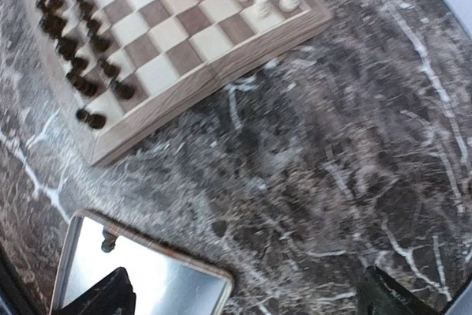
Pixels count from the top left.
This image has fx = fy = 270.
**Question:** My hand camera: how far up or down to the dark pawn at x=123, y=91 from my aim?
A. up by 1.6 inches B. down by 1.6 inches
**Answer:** A

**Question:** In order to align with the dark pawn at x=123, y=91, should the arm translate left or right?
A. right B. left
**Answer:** B

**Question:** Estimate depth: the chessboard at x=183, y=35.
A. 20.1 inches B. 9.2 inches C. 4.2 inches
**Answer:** B

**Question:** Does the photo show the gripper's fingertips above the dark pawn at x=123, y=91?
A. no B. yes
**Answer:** A

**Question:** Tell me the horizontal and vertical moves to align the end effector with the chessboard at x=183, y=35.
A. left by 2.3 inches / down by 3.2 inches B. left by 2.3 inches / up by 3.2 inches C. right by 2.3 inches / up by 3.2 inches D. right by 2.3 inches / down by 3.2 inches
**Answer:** B

